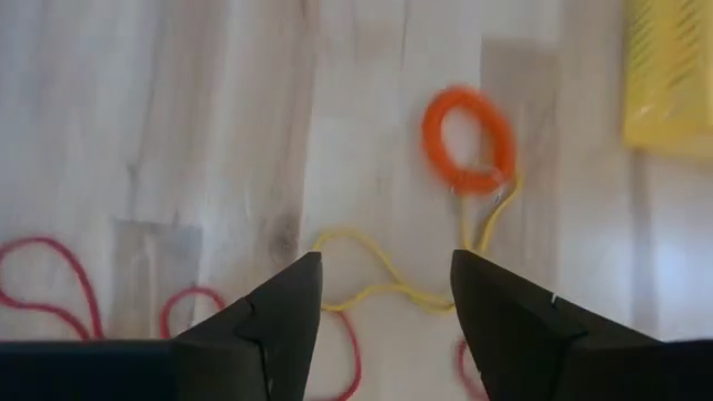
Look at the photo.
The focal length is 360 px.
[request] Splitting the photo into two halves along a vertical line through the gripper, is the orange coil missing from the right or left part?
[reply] left
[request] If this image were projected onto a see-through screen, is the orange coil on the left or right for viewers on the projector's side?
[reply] right
